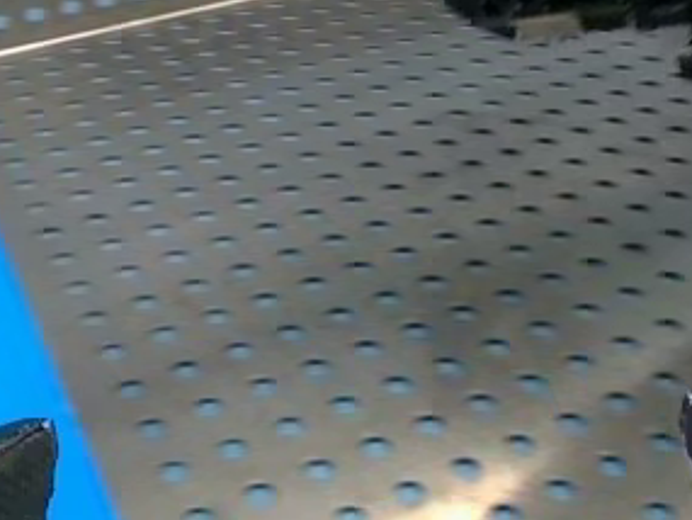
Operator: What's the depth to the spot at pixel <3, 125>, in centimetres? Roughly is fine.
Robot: 33cm.
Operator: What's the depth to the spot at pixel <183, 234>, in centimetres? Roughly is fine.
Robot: 29cm.
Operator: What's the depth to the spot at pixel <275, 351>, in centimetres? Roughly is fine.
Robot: 25cm.
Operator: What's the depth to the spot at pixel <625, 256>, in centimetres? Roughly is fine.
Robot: 29cm.
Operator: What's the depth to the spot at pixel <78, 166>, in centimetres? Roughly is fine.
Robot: 31cm.
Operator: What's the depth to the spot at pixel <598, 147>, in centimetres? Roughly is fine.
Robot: 34cm.
